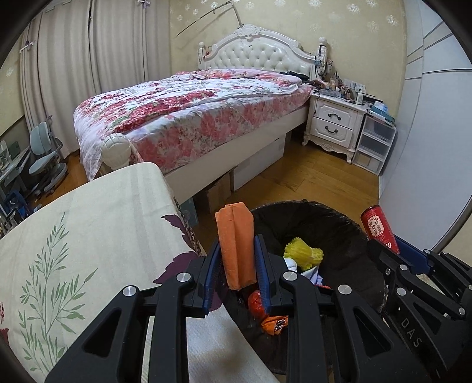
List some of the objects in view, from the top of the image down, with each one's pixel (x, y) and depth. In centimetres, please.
- white nightstand: [334, 124]; 136.2 cm
- white storage box: [377, 136]; 119.4 cm
- bed: [175, 141]; 58.3 cm
- white storage box: [248, 169]; 117.6 cm
- black trash bin: [343, 242]; 27.9 cm
- yellow crumpled item: [306, 257]; 29.8 cm
- red ball: [255, 307]; 24.6 cm

